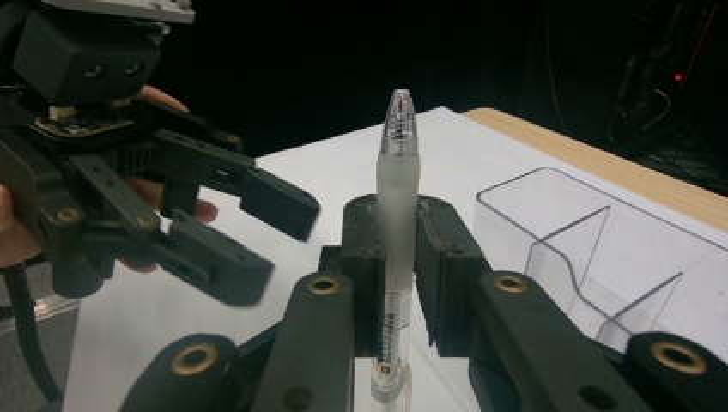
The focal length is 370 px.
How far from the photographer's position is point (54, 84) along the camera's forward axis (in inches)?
5.84

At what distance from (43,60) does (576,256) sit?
27.0 centimetres

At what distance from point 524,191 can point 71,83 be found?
0.766 ft

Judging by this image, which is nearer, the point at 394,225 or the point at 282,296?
the point at 394,225

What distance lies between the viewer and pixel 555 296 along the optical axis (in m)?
0.175

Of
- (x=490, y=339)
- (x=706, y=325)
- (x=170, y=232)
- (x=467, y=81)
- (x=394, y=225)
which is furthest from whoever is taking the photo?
(x=467, y=81)

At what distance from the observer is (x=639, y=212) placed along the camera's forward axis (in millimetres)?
188

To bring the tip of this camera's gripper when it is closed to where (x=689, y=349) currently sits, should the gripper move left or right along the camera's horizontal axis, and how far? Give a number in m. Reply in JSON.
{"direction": "right", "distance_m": 0.039}

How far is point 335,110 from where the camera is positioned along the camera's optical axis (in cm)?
97.5

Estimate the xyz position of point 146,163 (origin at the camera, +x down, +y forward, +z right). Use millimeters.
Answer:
(-20, 180, -105)

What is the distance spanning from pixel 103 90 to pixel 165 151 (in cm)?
3.6

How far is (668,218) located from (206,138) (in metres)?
0.390

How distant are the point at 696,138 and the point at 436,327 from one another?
2.062 metres

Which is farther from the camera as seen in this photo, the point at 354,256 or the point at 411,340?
the point at 411,340

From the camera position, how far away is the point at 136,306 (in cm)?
29.2

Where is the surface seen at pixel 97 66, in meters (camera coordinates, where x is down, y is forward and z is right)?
(-0.059, 0.158, -0.113)

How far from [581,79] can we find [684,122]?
668 millimetres

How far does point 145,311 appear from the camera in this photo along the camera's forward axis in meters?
0.288

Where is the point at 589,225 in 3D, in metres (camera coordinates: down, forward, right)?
(0.011, 0.200, 0.122)

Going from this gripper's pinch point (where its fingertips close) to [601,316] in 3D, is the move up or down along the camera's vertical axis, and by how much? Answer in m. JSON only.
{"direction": "down", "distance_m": 0.040}

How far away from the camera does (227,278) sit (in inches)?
5.28

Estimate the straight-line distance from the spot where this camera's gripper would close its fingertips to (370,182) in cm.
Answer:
31.4

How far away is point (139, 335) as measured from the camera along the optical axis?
27.0 centimetres

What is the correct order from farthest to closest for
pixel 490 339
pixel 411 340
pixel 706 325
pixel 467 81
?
pixel 467 81
pixel 411 340
pixel 706 325
pixel 490 339

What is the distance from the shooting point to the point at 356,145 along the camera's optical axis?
1.652ft

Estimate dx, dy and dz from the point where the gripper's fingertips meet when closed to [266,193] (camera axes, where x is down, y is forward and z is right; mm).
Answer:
(-13, 72, -56)

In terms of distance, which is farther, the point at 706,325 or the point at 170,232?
the point at 706,325
